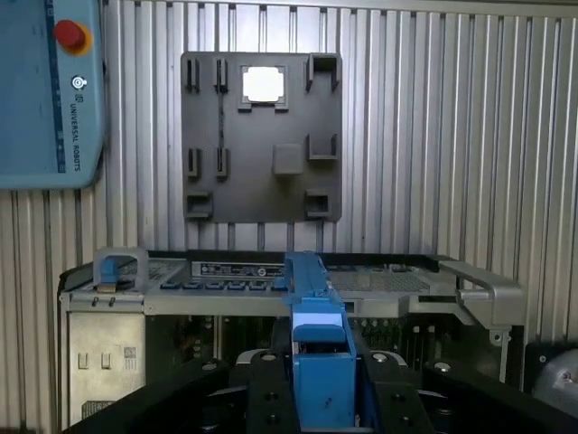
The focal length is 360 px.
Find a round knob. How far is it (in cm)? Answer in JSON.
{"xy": [69, 33], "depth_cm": 39.5}
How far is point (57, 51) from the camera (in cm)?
41.2
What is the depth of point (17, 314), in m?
0.474
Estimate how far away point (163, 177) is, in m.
0.460
